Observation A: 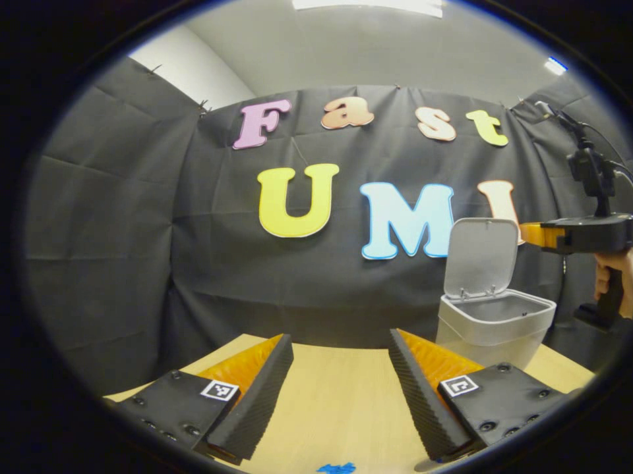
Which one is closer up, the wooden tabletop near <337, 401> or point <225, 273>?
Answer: the wooden tabletop near <337, 401>
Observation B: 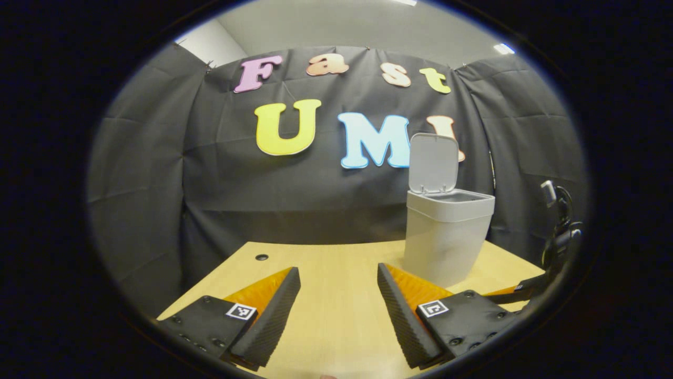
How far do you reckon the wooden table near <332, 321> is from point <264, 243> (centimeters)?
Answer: approx. 61.8 cm
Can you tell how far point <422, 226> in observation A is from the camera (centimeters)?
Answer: approx. 71.1 cm
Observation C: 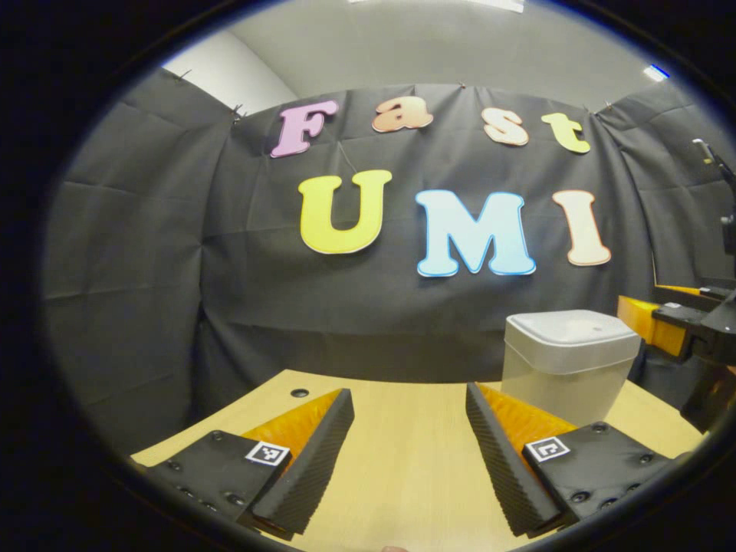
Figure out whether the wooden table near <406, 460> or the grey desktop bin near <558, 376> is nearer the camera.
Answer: the grey desktop bin
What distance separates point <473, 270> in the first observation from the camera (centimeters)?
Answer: approx. 40.9 cm
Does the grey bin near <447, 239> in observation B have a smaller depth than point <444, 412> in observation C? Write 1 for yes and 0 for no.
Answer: 1
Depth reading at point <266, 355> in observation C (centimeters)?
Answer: approx. 90.9 cm
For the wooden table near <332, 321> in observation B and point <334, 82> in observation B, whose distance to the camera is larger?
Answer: point <334, 82> in observation B
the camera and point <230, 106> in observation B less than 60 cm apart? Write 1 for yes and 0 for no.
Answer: 0
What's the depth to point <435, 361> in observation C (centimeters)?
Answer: approx. 74.4 cm
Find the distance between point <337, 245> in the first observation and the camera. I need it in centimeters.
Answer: approx. 78.5 cm
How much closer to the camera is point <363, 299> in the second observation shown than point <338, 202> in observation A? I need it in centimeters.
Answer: 41.3 cm
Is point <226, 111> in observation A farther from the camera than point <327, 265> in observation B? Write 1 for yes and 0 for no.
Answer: 1
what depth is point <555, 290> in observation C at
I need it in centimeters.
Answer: approx. 62.9 cm
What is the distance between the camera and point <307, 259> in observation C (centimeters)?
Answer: approx. 85.7 cm
